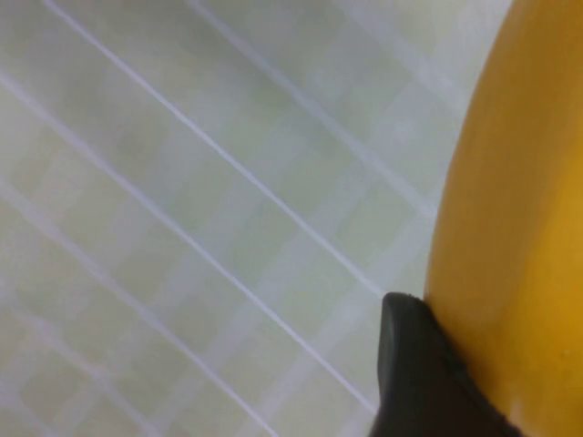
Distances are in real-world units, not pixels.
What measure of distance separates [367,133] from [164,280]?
157 mm

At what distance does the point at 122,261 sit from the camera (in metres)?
0.358

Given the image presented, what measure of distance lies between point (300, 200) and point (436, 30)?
11.8 cm

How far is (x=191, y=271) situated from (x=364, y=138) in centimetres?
13.5

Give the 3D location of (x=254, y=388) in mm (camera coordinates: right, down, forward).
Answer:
(-20, 99, 337)

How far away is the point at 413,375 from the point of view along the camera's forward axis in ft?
0.263

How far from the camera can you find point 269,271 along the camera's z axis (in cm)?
33.4

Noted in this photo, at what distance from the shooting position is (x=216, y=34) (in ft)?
1.082

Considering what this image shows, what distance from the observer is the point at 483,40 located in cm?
28.6

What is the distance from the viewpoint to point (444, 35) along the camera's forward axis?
0.948 ft

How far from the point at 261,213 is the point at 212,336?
0.275 feet

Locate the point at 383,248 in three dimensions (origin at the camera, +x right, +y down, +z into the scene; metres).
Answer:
(0.054, 0.013, 0.314)

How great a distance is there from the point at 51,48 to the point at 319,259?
0.211 m

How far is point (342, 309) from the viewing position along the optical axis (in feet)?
1.051

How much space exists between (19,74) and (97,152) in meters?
0.070

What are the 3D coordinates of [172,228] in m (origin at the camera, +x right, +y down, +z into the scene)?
(-0.073, 0.002, 0.348)

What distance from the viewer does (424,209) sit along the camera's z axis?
0.999 feet

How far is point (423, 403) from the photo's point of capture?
0.236 ft
